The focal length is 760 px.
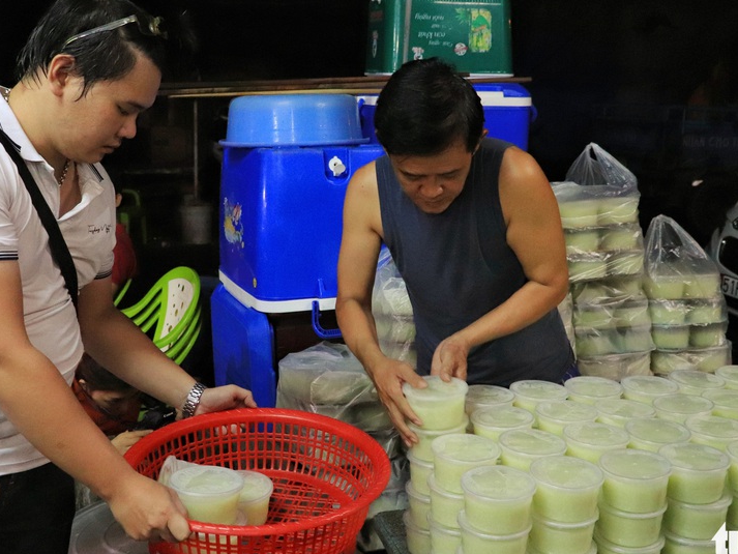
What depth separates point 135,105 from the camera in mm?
1288

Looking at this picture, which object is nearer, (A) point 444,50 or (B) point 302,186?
(B) point 302,186

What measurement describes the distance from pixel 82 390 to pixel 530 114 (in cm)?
220

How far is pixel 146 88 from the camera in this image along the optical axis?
4.23 ft

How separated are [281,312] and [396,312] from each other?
1.44ft

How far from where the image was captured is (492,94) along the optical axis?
3.16 meters

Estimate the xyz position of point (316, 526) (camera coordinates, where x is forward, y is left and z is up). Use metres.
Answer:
(1.16, 0.08, -0.38)

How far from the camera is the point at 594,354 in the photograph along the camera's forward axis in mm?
3182

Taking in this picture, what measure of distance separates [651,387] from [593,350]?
1524mm

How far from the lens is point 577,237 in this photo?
3063 millimetres

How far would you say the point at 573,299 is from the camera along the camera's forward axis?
3184mm

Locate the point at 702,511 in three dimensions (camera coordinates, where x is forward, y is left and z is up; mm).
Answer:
(1297, -557, -391)

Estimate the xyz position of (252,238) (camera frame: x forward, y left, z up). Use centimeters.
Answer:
(288, 44, 15)

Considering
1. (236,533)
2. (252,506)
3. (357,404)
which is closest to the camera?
(236,533)

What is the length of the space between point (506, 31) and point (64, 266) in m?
2.92

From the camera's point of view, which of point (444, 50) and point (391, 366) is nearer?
point (391, 366)

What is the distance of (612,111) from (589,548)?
4.20 meters

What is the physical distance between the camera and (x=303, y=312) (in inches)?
116

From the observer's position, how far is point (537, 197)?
1778 mm

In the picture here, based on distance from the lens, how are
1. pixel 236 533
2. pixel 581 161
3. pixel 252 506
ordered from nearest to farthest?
pixel 236 533, pixel 252 506, pixel 581 161

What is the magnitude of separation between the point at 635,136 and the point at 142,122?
3255 millimetres

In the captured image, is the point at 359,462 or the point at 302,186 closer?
the point at 359,462

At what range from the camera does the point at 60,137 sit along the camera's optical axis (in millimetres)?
1283
